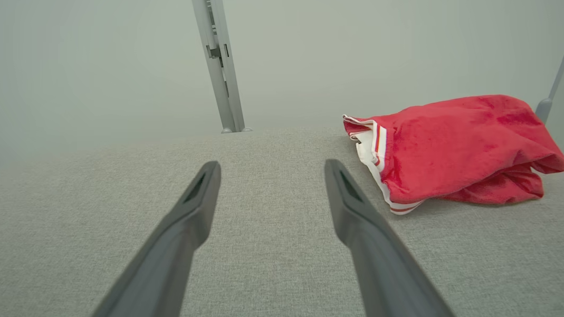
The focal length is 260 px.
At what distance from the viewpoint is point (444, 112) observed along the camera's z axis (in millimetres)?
334

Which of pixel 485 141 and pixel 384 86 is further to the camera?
pixel 384 86

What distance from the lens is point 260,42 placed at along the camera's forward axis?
702mm

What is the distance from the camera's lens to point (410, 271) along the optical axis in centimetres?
6.6

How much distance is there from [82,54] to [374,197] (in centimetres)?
89.1

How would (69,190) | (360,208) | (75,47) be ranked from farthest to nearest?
(75,47) → (69,190) → (360,208)

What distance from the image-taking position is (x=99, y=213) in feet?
1.080

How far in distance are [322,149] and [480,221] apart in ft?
0.703

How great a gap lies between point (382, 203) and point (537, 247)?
13.9 cm

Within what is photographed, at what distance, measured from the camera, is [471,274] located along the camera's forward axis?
23.4cm

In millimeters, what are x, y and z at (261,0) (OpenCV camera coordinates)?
(-52, -408, 646)

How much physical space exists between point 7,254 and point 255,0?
693mm

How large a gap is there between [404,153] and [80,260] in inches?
15.12

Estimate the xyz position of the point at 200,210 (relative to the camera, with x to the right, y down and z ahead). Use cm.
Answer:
(-2.6, 1.6, 8.2)

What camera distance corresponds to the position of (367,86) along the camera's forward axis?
771mm

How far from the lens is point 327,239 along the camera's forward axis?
10.76 inches

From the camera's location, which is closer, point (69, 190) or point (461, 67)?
point (69, 190)

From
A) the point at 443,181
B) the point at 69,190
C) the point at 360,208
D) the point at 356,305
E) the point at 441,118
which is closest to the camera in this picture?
the point at 360,208

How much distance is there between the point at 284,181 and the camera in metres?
0.357

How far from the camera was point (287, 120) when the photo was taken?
82.6 centimetres

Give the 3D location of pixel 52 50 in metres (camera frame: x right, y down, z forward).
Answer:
(-0.696, -0.327, 0.707)

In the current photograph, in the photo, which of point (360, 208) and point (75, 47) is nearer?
point (360, 208)

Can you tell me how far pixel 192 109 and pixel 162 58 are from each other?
0.175 m
